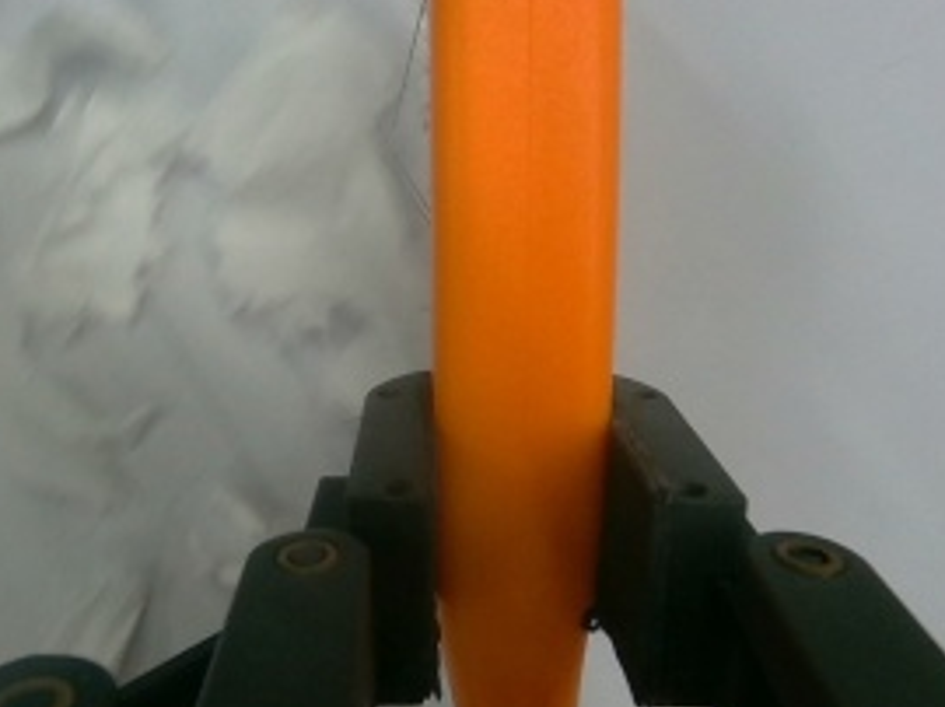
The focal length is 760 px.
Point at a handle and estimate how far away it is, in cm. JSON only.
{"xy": [526, 327], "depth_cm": 8.7}
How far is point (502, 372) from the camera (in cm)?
8.8
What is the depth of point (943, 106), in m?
0.201
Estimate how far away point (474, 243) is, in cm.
8.6
